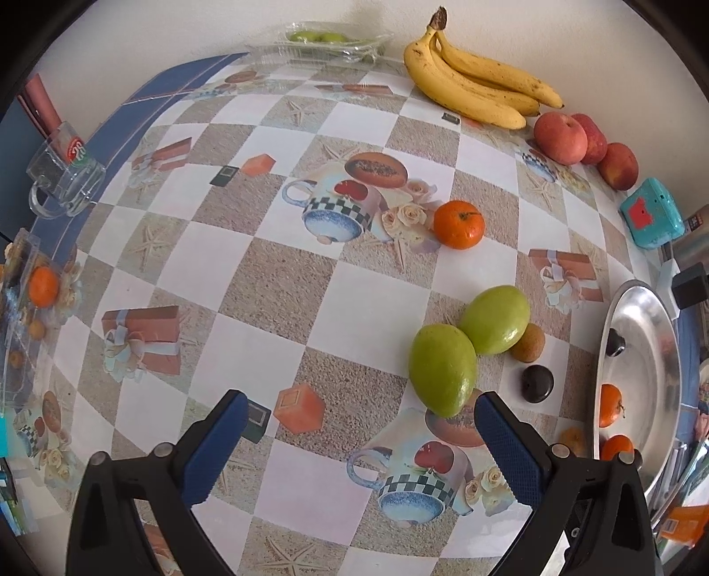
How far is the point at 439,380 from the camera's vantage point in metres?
0.133

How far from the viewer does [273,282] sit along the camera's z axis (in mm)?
173

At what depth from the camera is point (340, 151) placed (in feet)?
0.680

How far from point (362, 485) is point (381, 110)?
0.327 meters

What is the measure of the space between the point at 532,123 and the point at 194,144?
1.399ft

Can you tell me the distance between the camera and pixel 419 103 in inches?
9.34

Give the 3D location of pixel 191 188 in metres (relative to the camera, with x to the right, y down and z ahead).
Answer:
(-0.150, -0.111, 0.192)

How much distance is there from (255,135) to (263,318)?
0.185 meters

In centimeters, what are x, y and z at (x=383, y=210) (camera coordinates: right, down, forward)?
(1.9, -7.6, 19.3)

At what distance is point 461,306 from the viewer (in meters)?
0.176

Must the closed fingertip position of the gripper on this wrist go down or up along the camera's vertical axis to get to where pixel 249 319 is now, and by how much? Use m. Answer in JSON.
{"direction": "up", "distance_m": 0.030}

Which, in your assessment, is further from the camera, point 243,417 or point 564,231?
point 564,231

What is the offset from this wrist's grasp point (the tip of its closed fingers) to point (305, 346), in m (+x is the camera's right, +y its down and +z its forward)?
(-0.032, -0.014, 0.032)

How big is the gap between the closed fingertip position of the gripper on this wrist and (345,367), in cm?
3.2

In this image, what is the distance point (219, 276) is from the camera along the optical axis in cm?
17.2

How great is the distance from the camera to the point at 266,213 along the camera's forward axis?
0.616ft

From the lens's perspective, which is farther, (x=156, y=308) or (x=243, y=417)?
(x=156, y=308)

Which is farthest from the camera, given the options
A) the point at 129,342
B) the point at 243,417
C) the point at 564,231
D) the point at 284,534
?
the point at 564,231

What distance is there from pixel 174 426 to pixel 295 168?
0.218 meters

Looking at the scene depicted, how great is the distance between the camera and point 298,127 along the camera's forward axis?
0.703ft

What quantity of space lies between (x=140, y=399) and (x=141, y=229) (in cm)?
14.8

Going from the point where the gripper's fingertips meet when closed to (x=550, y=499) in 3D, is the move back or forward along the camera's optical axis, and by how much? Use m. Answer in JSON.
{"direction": "back", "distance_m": 0.088}

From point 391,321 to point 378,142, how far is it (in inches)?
6.49

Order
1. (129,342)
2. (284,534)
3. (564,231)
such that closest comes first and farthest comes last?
(284,534) → (129,342) → (564,231)

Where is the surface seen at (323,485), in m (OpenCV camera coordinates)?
(-0.021, 0.104, 0.139)

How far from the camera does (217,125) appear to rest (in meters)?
0.213
